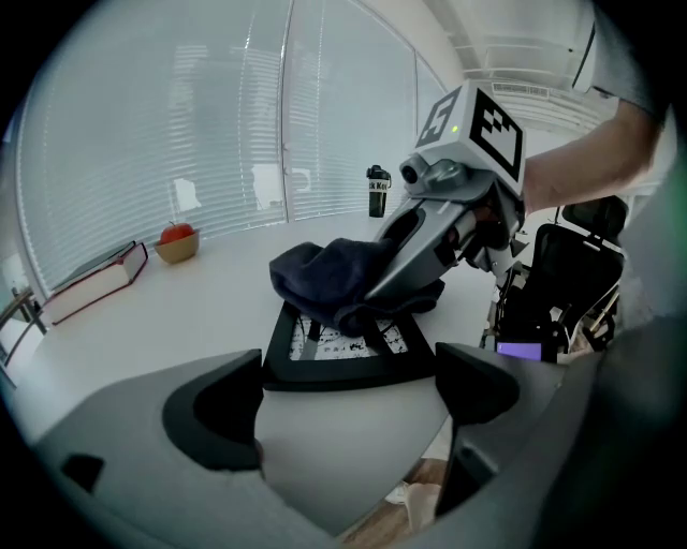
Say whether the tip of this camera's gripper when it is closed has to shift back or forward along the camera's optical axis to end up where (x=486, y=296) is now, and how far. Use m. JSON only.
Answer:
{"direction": "forward", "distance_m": 0.072}

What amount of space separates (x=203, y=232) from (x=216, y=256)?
0.279 metres

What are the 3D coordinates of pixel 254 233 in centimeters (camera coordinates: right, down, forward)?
(-29.4, -12.0, 46.5)

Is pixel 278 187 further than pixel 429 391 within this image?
Yes

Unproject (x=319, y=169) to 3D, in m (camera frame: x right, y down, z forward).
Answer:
(-0.127, -0.449, 0.643)

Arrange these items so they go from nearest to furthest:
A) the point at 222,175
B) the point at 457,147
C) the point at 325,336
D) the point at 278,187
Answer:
1. the point at 457,147
2. the point at 325,336
3. the point at 222,175
4. the point at 278,187

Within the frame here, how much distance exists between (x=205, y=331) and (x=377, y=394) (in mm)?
166

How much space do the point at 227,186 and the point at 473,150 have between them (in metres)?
0.655

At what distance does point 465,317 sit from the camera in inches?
5.91

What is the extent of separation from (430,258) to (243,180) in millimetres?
644

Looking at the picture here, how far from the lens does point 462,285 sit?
206 mm

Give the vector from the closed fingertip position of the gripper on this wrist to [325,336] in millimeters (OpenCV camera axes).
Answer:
(-26, 0, 16)

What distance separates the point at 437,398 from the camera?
0.268 ft

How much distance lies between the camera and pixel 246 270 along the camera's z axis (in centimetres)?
23.8

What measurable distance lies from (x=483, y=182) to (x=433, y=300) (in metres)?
0.098

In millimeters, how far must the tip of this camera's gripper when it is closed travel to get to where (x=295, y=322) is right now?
64

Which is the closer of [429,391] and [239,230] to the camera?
[429,391]

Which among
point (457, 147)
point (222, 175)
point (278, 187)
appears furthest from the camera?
point (278, 187)

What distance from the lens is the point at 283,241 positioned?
1.222ft

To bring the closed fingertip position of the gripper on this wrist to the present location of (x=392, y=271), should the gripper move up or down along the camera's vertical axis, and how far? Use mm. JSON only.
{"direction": "up", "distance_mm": 53}

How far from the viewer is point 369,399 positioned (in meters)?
0.086

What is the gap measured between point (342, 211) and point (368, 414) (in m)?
0.827

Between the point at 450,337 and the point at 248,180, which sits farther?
the point at 248,180

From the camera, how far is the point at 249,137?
1.381 feet

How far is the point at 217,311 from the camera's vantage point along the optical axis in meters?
0.152

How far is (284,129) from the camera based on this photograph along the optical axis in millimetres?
482

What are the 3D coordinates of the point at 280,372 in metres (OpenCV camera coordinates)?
(-0.050, 0.076, 0.104)
